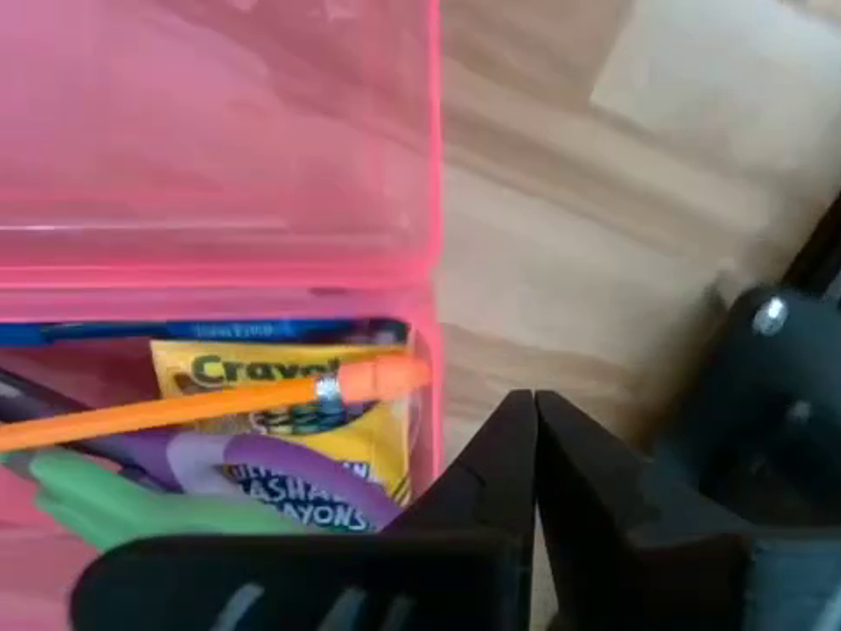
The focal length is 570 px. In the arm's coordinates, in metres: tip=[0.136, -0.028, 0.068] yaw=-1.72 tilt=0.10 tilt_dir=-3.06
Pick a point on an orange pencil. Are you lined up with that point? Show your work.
Orange pencil: at (144, 412)
Going straight down, the gripper lands at: (513, 258)
Gap right in the picture ≈ -0.103 m
Gap up in the picture ≈ -0.027 m
Picture right, in the arm's axes = (cos(yaw), sin(yaw)) = (cos(-1.72), sin(-1.72)) = (-0.149, -0.989)
Picture up, in the arm's axes = (-sin(yaw), cos(yaw)) = (0.989, -0.149)
Move = gap right × picture right + gap up × picture up = -0.103 × (-0.149, -0.989) + (-0.027) × (0.989, -0.149) = (-0.011, 0.106) m
Goal = tip + move = (0.136, -0.028) + (-0.011, 0.106) = (0.125, 0.078) m
Distance to move = √((-0.011)² + 0.106²) = 0.107 m
Lined up (within 0.02 m)? 0.107 ≥ 0.02, so no
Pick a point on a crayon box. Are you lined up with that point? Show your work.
Crayon box: at (293, 437)
Going straight down, the gripper lands at: (513, 258)
Gap right in the picture ≈ -0.066 m
Gap up in the picture ≈ -0.039 m
Picture right, in the arm's axes = (cos(yaw), sin(yaw)) = (cos(-1.72), sin(-1.72)) = (-0.149, -0.989)
Picture up, in the arm's axes = (-sin(yaw), cos(yaw)) = (0.989, -0.149)
Move = gap right × picture right + gap up × picture up = -0.066 × (-0.149, -0.989) + (-0.039) × (0.989, -0.149) = (-0.029, 0.071) m
Goal = tip + move = (0.136, -0.028) + (-0.029, 0.071) = (0.107, 0.043) m
Distance to move = √((-0.029)² + 0.071²) = 0.077 m
Lined up (within 0.02 m)? 0.077 ≥ 0.02, so no
